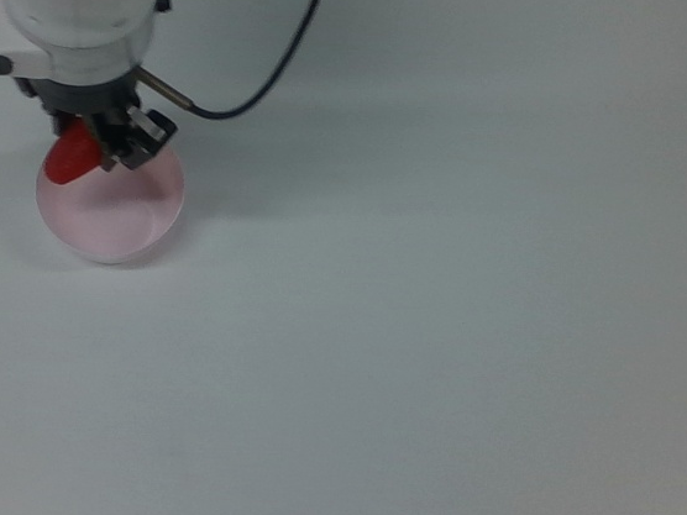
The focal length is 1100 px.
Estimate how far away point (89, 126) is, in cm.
74.9
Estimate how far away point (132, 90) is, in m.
0.705
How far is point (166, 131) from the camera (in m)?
0.734
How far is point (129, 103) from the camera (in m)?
0.715
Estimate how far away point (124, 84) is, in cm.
68.7
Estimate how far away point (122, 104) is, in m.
0.708
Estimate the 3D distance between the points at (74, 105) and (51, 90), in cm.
1.7
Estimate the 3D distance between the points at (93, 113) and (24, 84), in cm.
10.7
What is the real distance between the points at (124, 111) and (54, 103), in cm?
4.8
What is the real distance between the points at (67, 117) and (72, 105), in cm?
13.6
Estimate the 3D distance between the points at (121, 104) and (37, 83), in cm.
5.5
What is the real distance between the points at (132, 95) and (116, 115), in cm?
1.8
